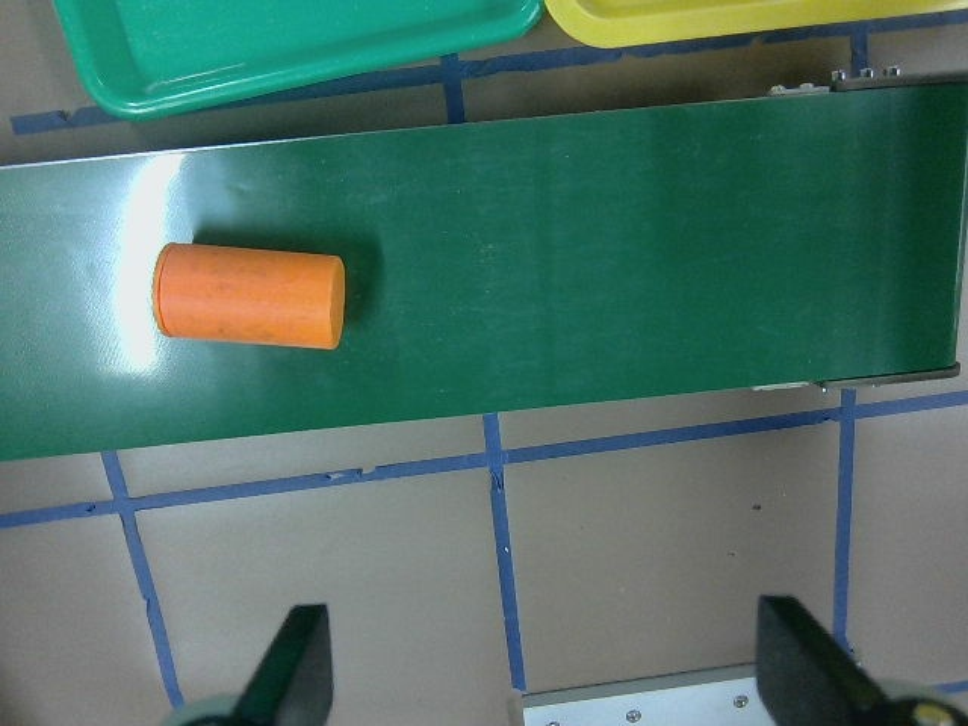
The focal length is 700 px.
Query: Which side would I find the green tray at pixel (153, 59) on relative to my fingers, left or right?
Result: left
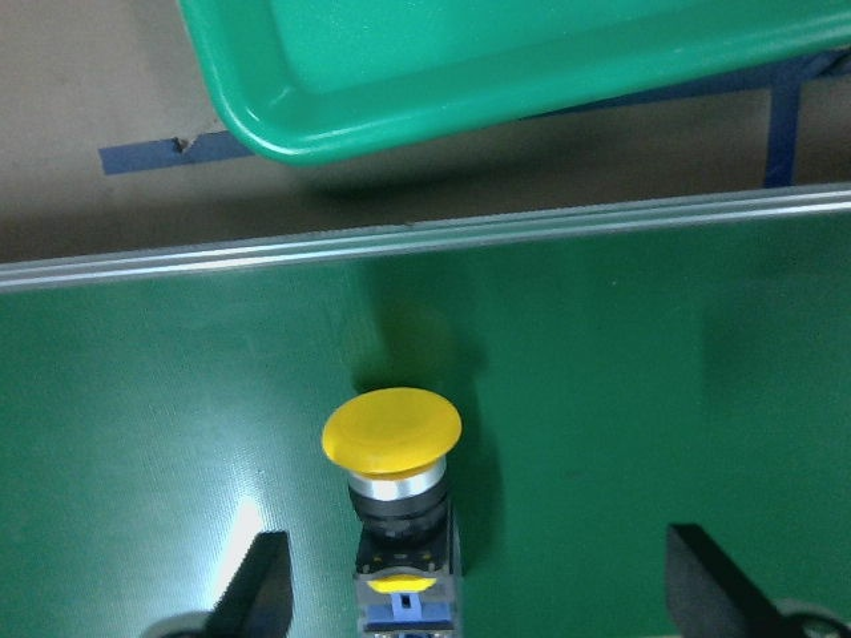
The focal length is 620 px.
Query: Which side would I find the green tray at pixel (317, 80) on relative to my fingers, left or right?
Result: left
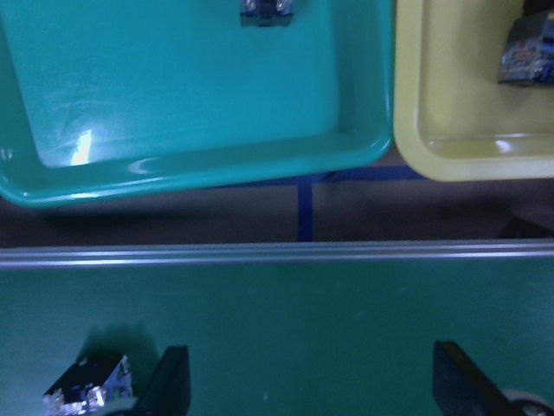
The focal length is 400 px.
Query: Which side would I find the green tray at pixel (130, 97) on relative to my fingers, left or right?
Result: left
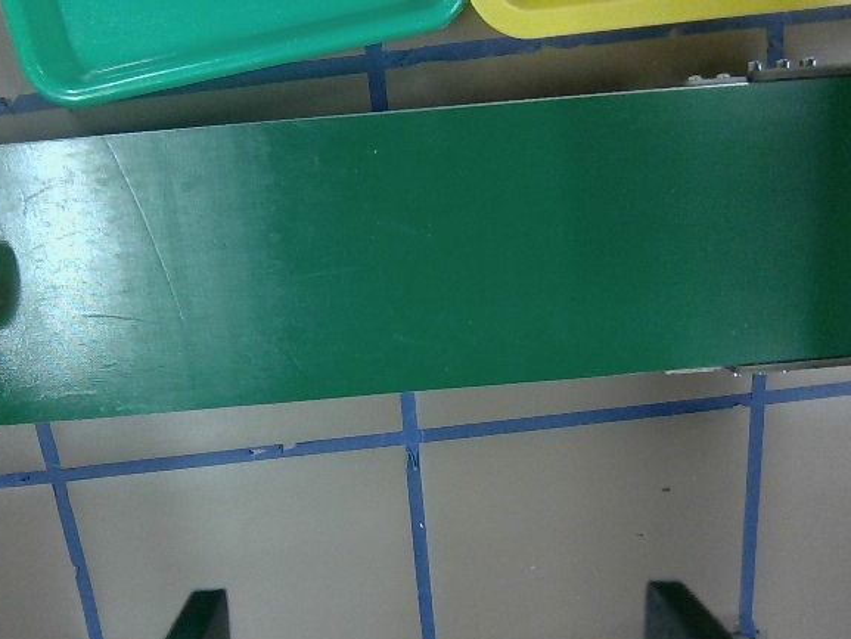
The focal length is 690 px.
Query: Which side would I find the green tray at pixel (89, 52) on relative to my fingers, left or right?
Result: left
